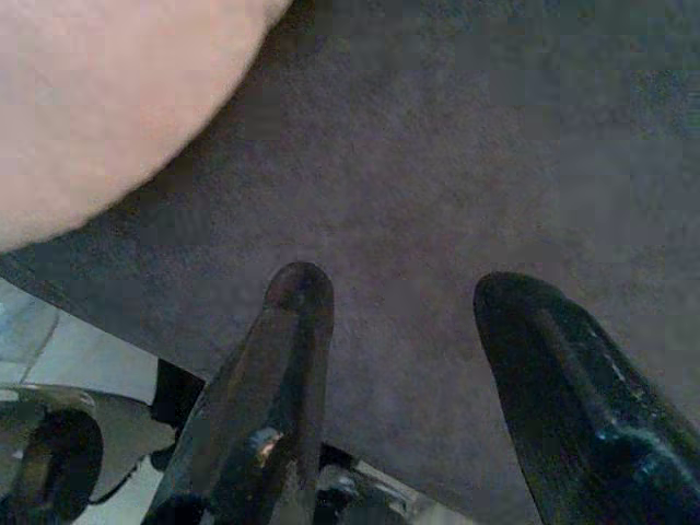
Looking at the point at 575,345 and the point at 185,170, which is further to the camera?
the point at 185,170

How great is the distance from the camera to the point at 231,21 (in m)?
0.195

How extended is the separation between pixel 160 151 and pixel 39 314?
2.270 ft

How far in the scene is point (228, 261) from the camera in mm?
244

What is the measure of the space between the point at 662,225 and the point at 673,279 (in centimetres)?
2.8

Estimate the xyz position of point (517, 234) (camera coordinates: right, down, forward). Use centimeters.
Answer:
(8.6, -1.0, 22.2)

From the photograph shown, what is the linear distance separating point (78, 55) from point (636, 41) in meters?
0.253

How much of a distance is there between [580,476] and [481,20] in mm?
225

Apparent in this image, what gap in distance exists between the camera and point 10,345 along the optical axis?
28.68 inches

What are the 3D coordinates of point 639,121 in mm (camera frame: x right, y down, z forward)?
(147, -67, 221)

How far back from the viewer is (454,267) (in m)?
0.227

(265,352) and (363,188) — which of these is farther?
(363,188)

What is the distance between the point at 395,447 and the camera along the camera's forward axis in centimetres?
24.8

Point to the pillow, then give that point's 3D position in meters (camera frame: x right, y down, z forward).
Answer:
(108, 100), at (-0.089, -0.058, 0.164)

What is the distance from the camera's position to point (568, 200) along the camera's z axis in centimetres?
22.1

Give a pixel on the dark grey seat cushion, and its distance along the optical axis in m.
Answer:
(459,141), 0.222 m

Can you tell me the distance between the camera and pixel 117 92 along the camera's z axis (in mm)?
165

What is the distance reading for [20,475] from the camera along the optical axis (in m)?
0.327

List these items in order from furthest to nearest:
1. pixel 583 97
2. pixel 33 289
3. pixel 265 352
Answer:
pixel 33 289 > pixel 583 97 > pixel 265 352
